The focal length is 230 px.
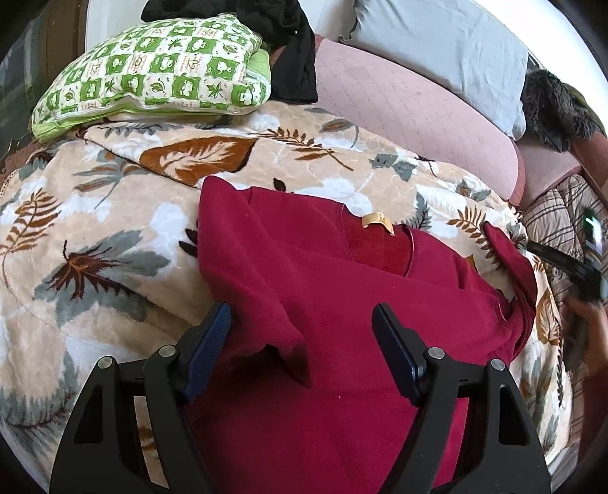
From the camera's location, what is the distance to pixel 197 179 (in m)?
0.24

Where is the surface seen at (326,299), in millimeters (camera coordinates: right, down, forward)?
(21, 41, 186)

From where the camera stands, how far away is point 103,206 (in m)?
0.20

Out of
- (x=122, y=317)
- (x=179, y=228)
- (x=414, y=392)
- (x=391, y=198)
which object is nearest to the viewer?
(x=414, y=392)

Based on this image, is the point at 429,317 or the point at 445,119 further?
the point at 445,119

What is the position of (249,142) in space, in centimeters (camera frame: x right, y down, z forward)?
(-7.2, -15.1, 30.2)

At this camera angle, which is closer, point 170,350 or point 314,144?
point 170,350

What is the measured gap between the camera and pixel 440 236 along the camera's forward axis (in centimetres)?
32.1

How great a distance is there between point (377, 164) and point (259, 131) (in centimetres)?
21.3

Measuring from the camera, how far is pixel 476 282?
0.27 meters

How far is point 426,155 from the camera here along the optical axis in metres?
0.43

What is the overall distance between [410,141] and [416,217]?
0.689 feet

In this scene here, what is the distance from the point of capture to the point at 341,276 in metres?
0.20

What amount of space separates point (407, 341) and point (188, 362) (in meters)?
0.08

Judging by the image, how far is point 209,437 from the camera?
112 millimetres

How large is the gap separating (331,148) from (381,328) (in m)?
0.38

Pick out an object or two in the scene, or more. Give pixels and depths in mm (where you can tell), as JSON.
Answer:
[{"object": "green checked pillow", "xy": [160, 80], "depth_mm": 233}, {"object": "tan neck label", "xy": [376, 220], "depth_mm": 261}, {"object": "leaf-patterned blanket", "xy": [95, 236]}, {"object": "dark red sweater", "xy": [342, 304], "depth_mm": 187}, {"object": "pink bolster", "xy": [410, 114], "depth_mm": 394}]

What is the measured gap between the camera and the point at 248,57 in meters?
0.27
